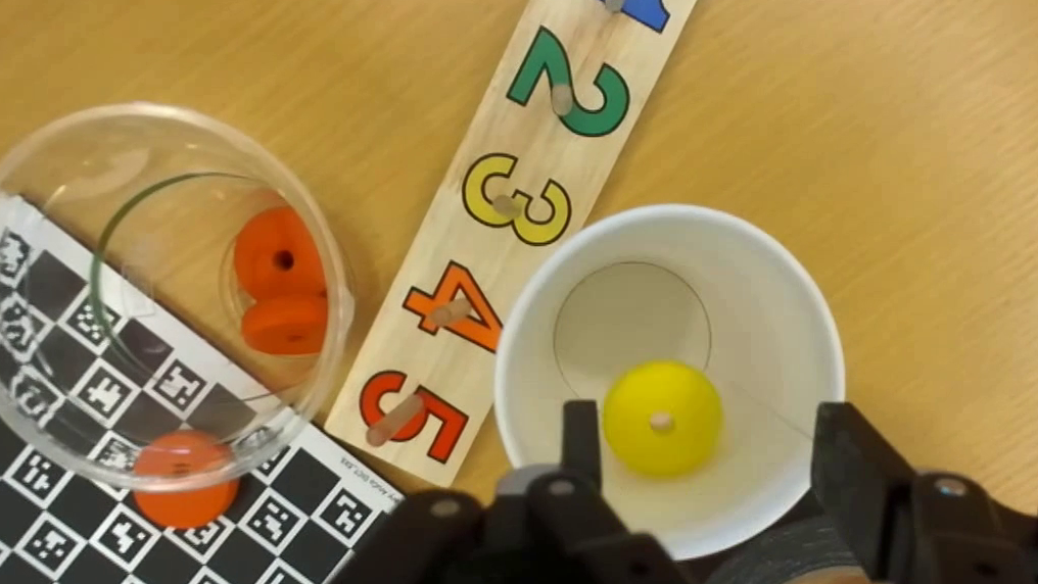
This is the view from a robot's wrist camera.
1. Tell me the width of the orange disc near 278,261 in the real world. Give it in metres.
0.030
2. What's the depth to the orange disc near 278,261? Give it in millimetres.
269
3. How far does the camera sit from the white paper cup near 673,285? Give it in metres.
0.283
